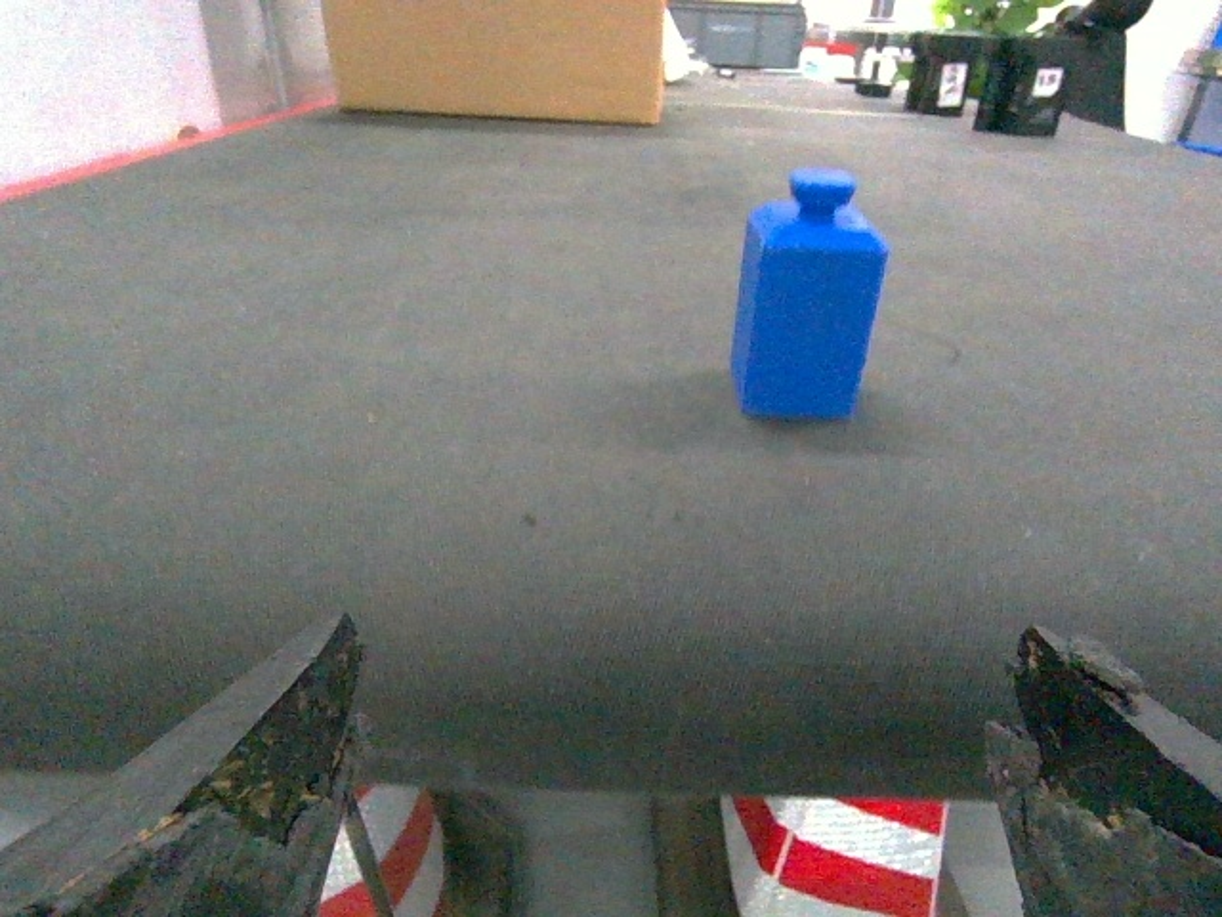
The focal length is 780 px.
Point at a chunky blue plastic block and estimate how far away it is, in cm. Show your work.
Position in the image: (812, 253)
Endpoints: (796, 418), (824, 171)
Size in the image = sqrt((824 - 796)^2 + (418 - 171)^2) = 249 px
Actual size ≈ 9.2 cm
Depth = focal length * actual size / size in the image = 780 * 9.2 / 249 = 28.8 cm
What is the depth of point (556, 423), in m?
0.300
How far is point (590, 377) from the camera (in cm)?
33.7
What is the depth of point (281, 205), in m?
0.599
